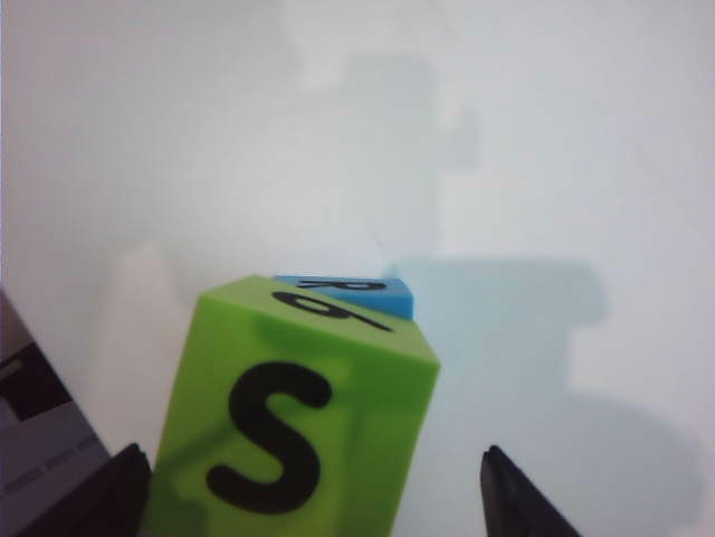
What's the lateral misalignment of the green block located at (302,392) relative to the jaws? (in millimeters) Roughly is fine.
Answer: It comes to 4 mm to the left.
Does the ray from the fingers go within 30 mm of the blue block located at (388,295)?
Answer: Yes
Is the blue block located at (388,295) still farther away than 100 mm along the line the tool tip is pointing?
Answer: No
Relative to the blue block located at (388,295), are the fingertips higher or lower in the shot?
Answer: In the shot, the fingertips appear lower than the blue block located at (388,295).
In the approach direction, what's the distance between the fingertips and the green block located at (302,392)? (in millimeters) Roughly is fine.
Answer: 13 mm more.
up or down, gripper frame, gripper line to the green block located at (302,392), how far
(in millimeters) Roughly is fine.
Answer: Target offset 6 mm up.
